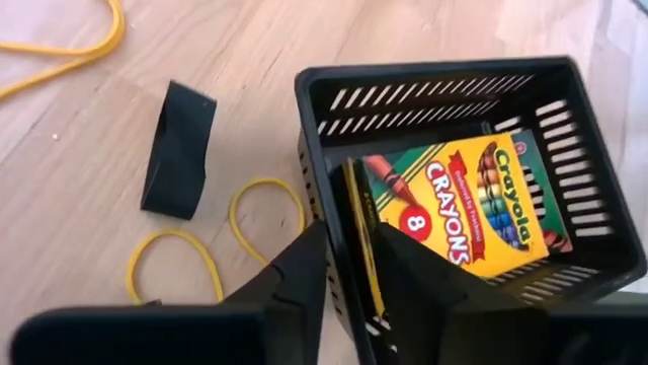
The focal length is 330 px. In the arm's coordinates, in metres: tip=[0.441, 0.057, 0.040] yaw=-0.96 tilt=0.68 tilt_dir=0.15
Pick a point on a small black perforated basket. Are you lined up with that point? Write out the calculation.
Small black perforated basket: pixel (377, 110)
Going straight down, the gripper lands at: (307, 244)
Error right in the picture ≈ 0.021 m
Error up in the picture ≈ 0.058 m
Picture right, in the arm's axes = (cos(yaw), sin(yaw)) = (cos(-0.96), sin(-0.96)) = (0.574, -0.819)
Picture up, in the arm's axes = (-sin(yaw), cos(yaw)) = (0.819, 0.574)
Move = error right × picture right + error up × picture up = 0.021 × (0.574, -0.819) + 0.058 × (0.819, 0.574) = (0.060, 0.016) m
New position = tip + move = (0.441, 0.057) + (0.060, 0.016) = (0.501, 0.073) m
Length of the move = √(0.060² + 0.016²) = 0.062 m
Lined up (within 0.02 m)? 0.062 ≥ 0.02, so no
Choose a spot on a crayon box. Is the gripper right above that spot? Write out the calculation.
Crayon box: pixel (451, 196)
Going straight down, the gripper lands at: (307, 244)
Error right in the picture ≈ 0.065 m
Error up in the picture ≈ 0.024 m
Picture right, in the arm's axes = (cos(yaw), sin(yaw)) = (cos(-0.96), sin(-0.96)) = (0.574, -0.819)
Picture up, in the arm's axes = (-sin(yaw), cos(yaw)) = (0.819, 0.574)
Move = error right × picture right + error up × picture up = 0.065 × (0.574, -0.819) + 0.024 × (0.819, 0.574) = (0.057, -0.039) m
New position = tip + move = (0.441, 0.057) + (0.057, -0.039) = (0.498, 0.018) m
Length of the move = √(0.057² + (-0.039)²) = 0.069 m
Lined up (within 0.02 m)? 0.069 ≥ 0.02, so no
